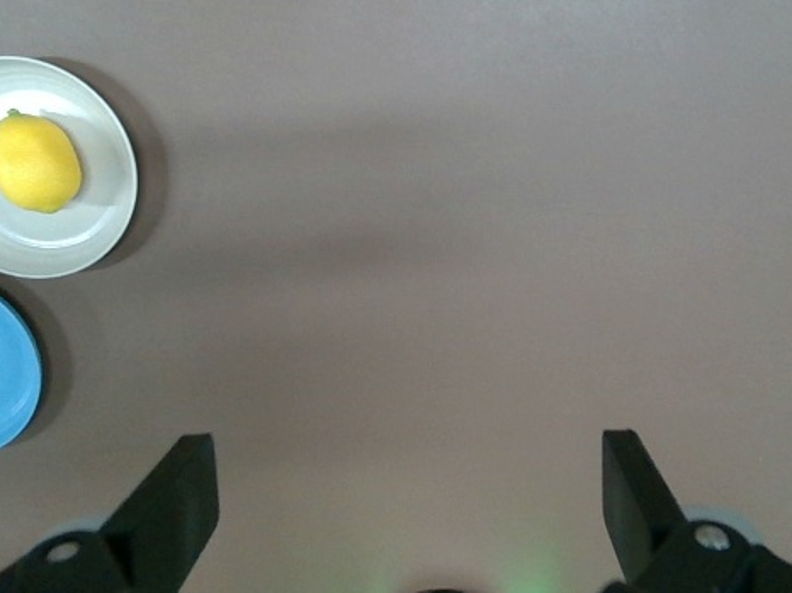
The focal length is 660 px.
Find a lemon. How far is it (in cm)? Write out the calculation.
Position in the image: (33, 160)
Edges: (2, 192), (64, 131)
Span in the image = √((64 − 2)² + (192 − 131)²) = 87 px
True span ≈ 6.7 cm
Depth = focal length × true span / span in the image = 660 × 6.7 / 87 = 50.8 cm
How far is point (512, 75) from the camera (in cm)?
56.9
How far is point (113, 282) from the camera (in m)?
0.612
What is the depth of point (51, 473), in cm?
65.8
